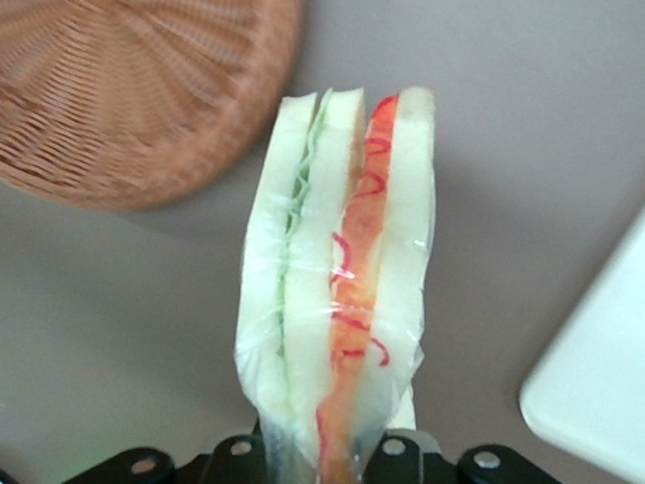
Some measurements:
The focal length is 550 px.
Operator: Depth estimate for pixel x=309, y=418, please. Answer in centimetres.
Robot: Pixel x=309, y=418 sits 11.7 cm from the camera.
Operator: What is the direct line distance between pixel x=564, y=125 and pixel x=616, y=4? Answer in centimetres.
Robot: From pixel x=564, y=125 to pixel x=616, y=4 it is 8.0 cm.
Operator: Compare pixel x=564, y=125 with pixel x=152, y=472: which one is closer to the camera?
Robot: Weighing pixel x=564, y=125 against pixel x=152, y=472 for camera distance, the nearer is pixel x=152, y=472.
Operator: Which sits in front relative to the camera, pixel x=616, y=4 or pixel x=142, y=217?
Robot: Between pixel x=616, y=4 and pixel x=142, y=217, the lens is nearest to pixel x=616, y=4.
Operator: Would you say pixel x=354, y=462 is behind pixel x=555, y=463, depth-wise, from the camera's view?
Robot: No
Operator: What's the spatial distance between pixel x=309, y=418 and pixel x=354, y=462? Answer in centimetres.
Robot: The direct distance between pixel x=309, y=418 and pixel x=354, y=462 works out to 1.3 cm.
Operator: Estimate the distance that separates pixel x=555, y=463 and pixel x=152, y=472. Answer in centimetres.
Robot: As the crow flies, pixel x=555, y=463 to pixel x=152, y=472 is 43.0 cm.
